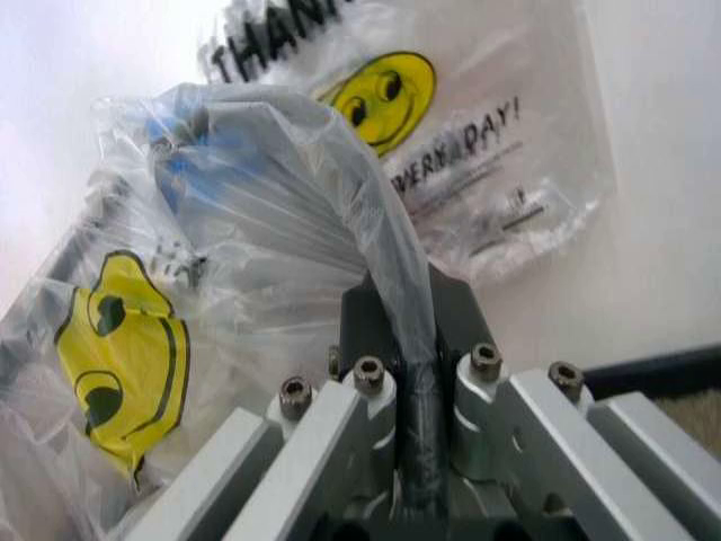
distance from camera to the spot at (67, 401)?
17.1 centimeters
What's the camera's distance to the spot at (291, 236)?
15.1 centimeters
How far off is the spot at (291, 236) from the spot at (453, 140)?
22.5 centimeters
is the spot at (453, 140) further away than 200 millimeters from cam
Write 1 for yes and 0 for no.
1
